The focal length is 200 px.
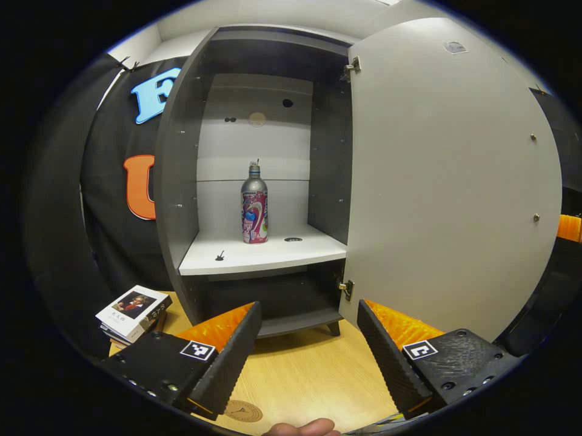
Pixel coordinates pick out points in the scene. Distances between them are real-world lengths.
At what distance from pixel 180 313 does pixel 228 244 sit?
44.1 centimetres

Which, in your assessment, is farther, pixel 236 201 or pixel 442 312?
pixel 236 201

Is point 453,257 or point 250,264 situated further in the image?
point 250,264

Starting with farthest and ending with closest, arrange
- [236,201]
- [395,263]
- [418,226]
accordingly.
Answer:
1. [236,201]
2. [395,263]
3. [418,226]

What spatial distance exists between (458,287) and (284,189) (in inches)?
20.98

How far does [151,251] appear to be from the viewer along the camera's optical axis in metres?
0.64

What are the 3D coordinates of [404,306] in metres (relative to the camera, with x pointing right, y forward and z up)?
(0.174, 0.237, -0.160)

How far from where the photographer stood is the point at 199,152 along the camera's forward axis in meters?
0.49

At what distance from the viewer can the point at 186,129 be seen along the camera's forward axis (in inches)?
12.77

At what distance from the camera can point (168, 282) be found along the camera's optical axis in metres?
0.68

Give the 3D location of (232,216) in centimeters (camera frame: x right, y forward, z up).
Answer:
(-17.6, 56.4, 0.5)

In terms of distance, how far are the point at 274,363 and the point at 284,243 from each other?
1.220 feet

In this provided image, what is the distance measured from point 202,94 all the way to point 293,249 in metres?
0.52

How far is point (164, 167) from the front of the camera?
241mm

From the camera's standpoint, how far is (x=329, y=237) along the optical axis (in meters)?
0.49

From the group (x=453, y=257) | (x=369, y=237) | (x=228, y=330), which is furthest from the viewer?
(x=369, y=237)

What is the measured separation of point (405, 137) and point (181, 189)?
41.4 cm

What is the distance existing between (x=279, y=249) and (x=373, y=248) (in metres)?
0.19

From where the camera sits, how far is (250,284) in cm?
58.0

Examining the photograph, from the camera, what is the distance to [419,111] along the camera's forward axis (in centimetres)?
18.9

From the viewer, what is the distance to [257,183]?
1.389 feet

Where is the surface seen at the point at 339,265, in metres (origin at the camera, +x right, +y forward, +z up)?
(0.111, 0.424, -0.125)

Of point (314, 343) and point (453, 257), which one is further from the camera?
point (314, 343)
